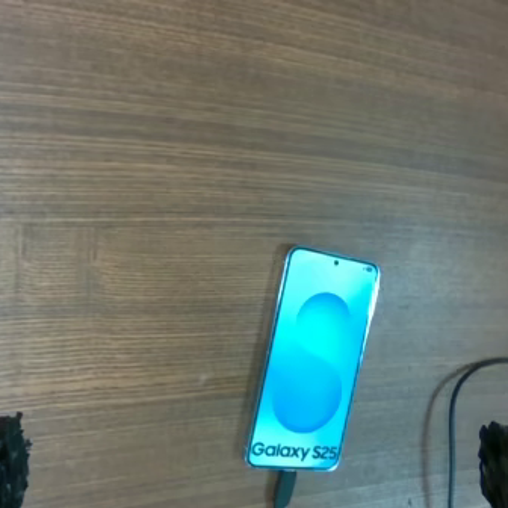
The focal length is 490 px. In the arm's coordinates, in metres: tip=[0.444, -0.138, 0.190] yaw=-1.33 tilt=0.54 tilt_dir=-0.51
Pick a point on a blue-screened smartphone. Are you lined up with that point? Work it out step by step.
Blue-screened smartphone: pixel (328, 288)
Spot straight below the gripper: (128, 308)
Error right in the image ≈ 0.128 m
Error up in the image ≈ 0.009 m
Image right, in the arm's axes = (cos(yaw), sin(yaw)) = (cos(-1.33), sin(-1.33)) = (0.238, -0.971)
Image up, in the arm's axes = (-sin(yaw), cos(yaw)) = (0.971, 0.238)
Move = error right × image right + error up × image up = 0.128 × (0.238, -0.971) + 0.009 × (0.971, 0.238) = (0.039, -0.122) m
New position = tip + move = (0.444, -0.138) + (0.039, -0.122) = (0.483, -0.260) m
Distance to move = √(0.039² + (-0.122)²) = 0.128 m
Lined up (within 0.02 m)? 0.128 ≥ 0.02, so no
